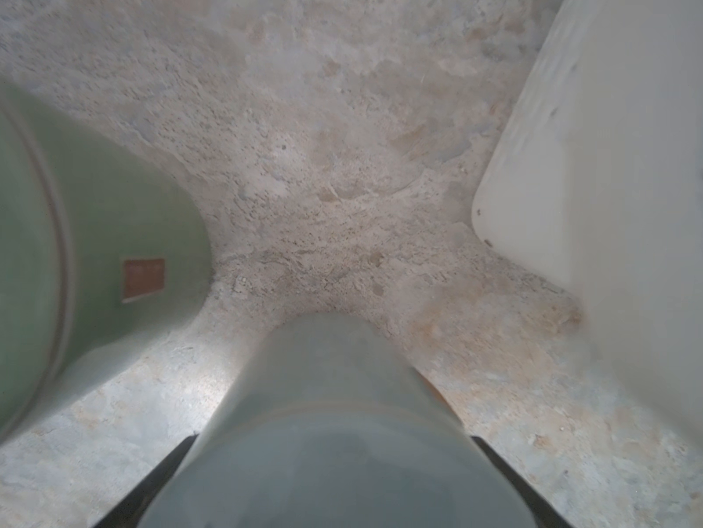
<question>Quick check: how far is the spot at pixel (x=407, y=147) from the spot at pixel (x=400, y=255)? In centimeters, please.</question>
<answer>4.6 centimetres</answer>
<question>does the spot at pixel (x=365, y=216) exceed 8 centimetres in distance from the camera</question>
<answer>Yes</answer>
<question>Find the real distance, not the image one, between the spot at pixel (x=50, y=61) and the spot at pixel (x=413, y=135). In centimeters, please.</question>
<answer>16.0 centimetres</answer>
<question>Is the spot at pixel (x=413, y=135) more distant from the camera than 20 centimetres?</question>
<answer>No</answer>
<question>Work out how far the spot at pixel (x=445, y=116) is from the camera's viewpoint. In centimeters, please.</question>
<answer>14.2 centimetres</answer>
